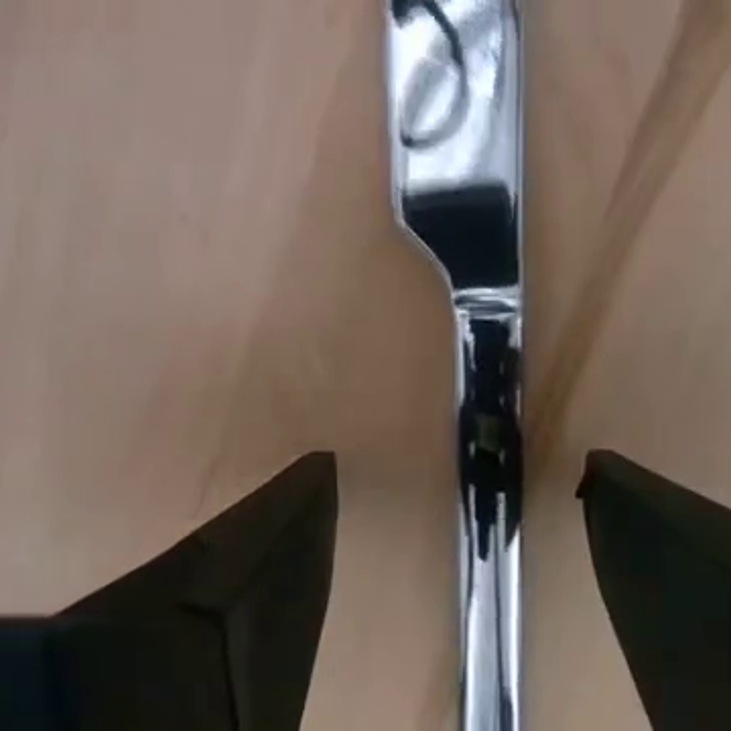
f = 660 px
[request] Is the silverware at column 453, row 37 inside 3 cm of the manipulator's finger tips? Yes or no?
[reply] no
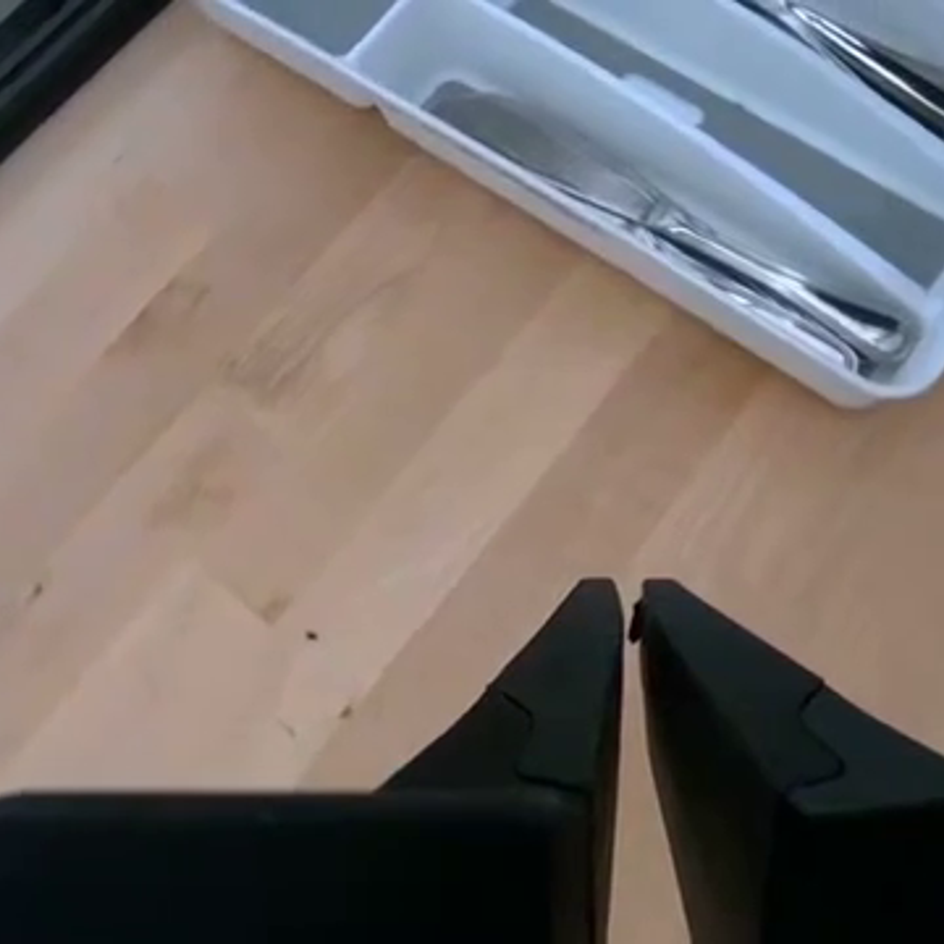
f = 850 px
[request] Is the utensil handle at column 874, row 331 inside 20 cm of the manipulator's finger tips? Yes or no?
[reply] no
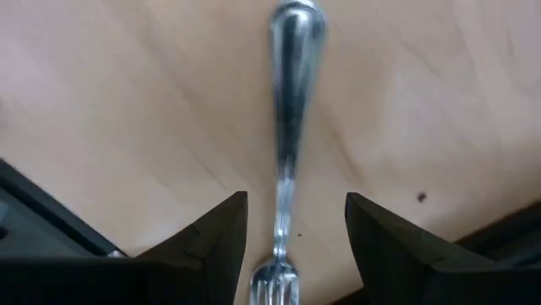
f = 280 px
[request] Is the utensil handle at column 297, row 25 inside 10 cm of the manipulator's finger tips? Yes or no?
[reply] yes
